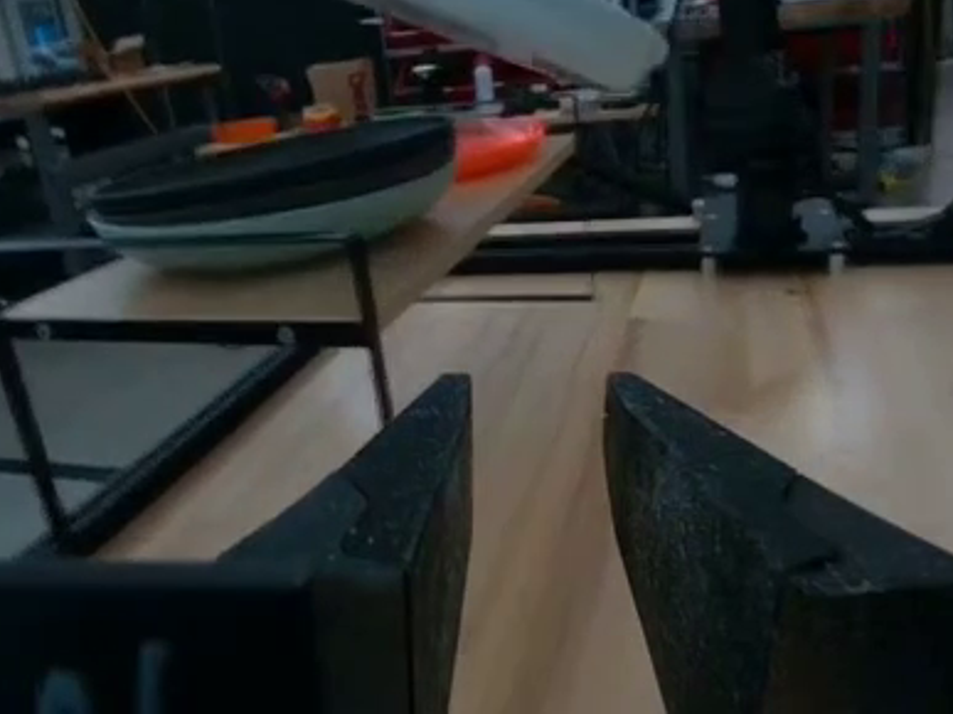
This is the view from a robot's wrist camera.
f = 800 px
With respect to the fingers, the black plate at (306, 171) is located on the left.
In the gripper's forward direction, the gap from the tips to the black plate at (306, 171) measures 9.8in.
